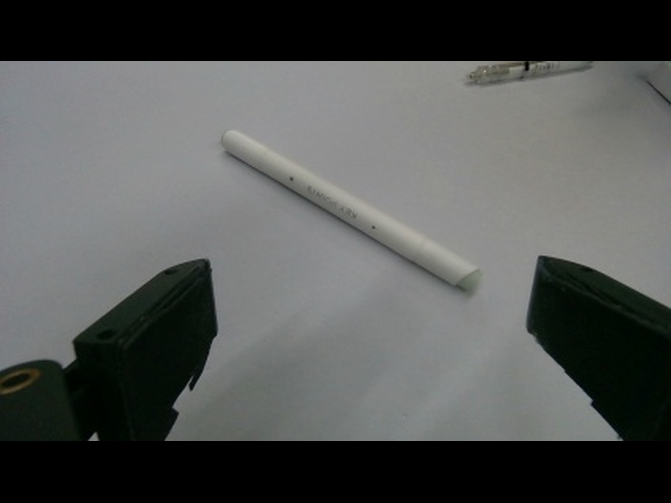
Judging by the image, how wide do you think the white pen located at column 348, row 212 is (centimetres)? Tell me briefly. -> To grasp the white pen located at column 348, row 212, the gripper must open about 1.2cm.
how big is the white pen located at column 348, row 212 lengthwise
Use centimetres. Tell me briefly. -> Tip to tip, the white pen located at column 348, row 212 measures about 14.5cm.
